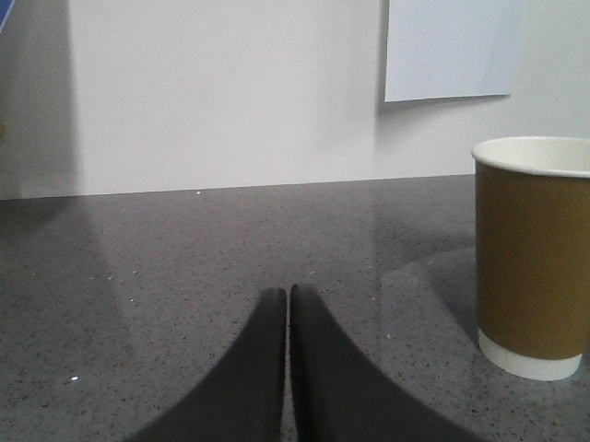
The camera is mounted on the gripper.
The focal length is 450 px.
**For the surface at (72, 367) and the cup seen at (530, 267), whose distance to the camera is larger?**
the surface at (72, 367)

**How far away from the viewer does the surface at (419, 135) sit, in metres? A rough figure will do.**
about 0.66 m

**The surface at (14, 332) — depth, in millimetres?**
about 330 mm

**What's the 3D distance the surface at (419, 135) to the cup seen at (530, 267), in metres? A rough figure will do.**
about 0.44 m

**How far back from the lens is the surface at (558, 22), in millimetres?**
about 590 mm

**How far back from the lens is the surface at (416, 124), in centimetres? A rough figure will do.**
about 65 cm

